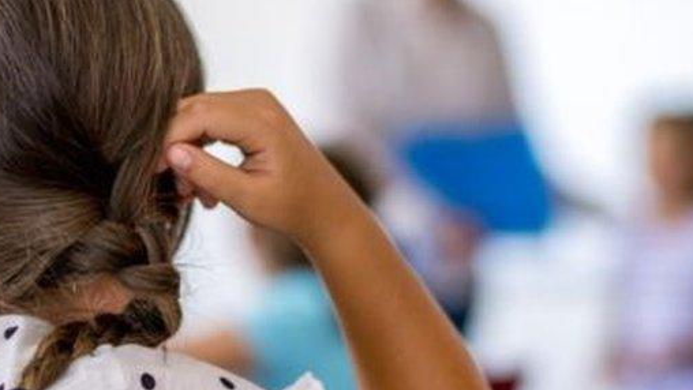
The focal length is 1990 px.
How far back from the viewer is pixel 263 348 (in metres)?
2.56

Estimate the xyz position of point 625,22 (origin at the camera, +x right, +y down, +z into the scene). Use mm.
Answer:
(586, -363, 4228)

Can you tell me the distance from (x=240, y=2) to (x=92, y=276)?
375cm

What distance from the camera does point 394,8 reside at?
14.3ft

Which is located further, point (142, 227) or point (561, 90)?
point (561, 90)

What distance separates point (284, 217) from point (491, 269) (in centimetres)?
345

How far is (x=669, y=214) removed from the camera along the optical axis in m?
4.22

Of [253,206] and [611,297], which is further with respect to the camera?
[611,297]

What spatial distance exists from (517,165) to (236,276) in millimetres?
743

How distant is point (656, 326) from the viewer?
4.20 m

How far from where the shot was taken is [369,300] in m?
0.97

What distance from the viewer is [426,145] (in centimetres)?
434

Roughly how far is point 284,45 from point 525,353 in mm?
900

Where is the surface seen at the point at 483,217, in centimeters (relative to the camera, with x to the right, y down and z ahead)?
(30, 5, 435)

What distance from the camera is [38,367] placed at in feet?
2.84

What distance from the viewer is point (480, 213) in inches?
171

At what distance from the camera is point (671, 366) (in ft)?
13.8

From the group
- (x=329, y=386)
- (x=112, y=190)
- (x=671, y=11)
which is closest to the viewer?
(x=112, y=190)

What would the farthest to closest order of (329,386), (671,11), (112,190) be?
(671,11)
(329,386)
(112,190)

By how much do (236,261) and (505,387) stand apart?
2857mm

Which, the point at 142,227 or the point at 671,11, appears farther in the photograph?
the point at 671,11

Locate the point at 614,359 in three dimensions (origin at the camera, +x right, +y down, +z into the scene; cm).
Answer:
(57, 35, 426)

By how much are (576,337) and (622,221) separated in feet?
0.89
